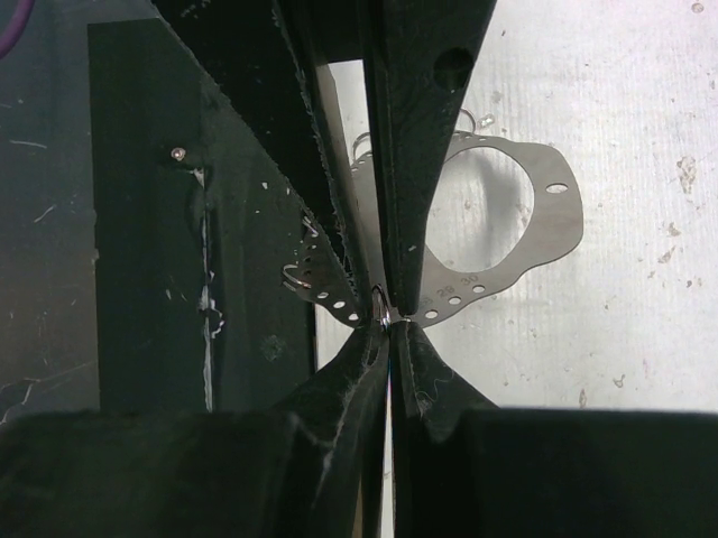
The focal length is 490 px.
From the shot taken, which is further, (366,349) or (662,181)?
(662,181)

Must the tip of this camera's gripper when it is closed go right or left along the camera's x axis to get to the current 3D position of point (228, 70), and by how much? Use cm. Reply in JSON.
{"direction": "left", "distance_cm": 3.2}

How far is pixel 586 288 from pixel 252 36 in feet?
0.83

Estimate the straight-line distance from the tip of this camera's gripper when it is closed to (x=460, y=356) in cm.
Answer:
15.1

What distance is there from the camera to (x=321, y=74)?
0.312 ft

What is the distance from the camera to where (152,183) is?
12.31 inches

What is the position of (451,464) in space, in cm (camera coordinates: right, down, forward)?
(0.9, 1.8, 4.4)

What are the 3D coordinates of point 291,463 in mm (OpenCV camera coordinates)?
(-6, 16, 41)

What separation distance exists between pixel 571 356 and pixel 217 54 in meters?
0.26

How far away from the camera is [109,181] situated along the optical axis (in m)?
0.32

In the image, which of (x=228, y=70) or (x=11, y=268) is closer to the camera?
(x=228, y=70)

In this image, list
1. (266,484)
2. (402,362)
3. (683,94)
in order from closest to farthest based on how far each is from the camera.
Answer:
(266,484) < (402,362) < (683,94)

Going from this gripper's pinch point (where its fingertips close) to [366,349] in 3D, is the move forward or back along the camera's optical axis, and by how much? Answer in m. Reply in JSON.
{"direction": "back", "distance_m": 0.034}

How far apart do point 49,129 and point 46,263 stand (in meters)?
0.09

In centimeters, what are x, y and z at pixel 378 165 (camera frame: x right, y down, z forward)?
(0.5, -2.3, 10.8)

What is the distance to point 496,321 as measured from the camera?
285 mm

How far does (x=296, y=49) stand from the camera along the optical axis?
0.09 meters

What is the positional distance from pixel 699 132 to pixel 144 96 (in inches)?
13.39

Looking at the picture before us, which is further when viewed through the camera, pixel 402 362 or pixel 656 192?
pixel 656 192

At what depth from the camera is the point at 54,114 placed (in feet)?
1.06

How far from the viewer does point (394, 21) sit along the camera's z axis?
3.24 inches

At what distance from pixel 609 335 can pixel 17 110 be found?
0.40 metres

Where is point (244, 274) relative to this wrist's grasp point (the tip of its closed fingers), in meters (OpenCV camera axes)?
(-0.079, -0.015, 0.156)

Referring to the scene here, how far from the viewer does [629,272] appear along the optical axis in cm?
27.5

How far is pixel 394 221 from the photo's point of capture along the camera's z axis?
0.12m

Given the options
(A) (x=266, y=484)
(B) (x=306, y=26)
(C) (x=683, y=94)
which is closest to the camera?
(A) (x=266, y=484)

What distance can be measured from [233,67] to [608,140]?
0.853 feet
